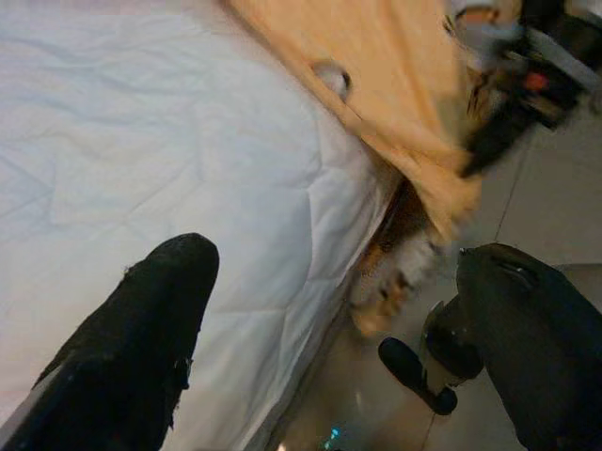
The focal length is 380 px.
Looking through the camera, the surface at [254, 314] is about 30.9 centimeters away.
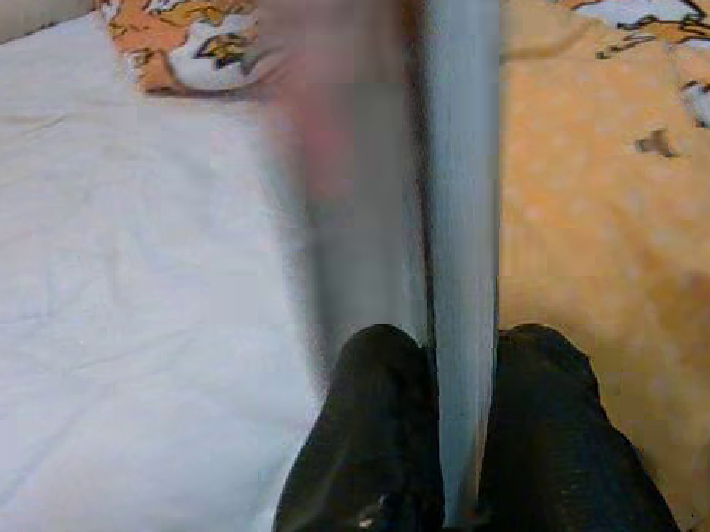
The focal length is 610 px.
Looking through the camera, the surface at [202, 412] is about 35.4 centimeters away.
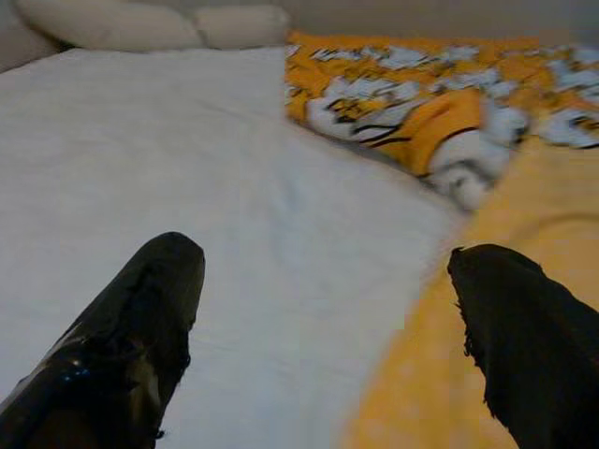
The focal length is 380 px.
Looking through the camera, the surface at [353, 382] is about 27.1 centimeters away.
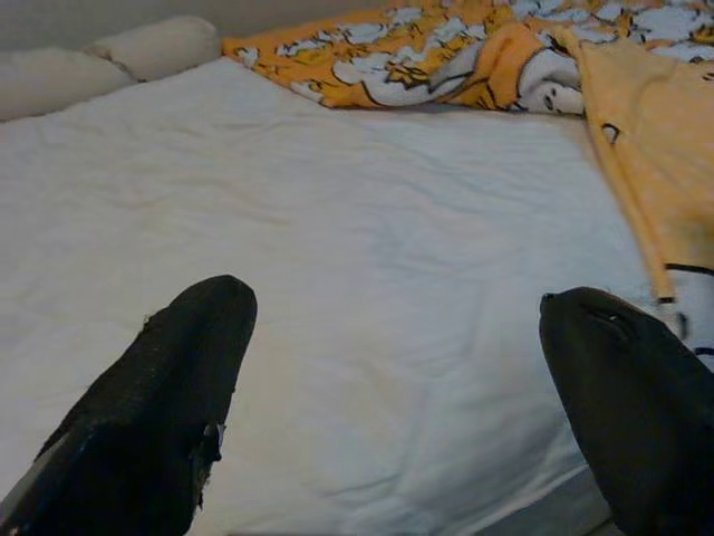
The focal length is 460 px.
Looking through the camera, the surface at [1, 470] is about 34.1 centimeters away.
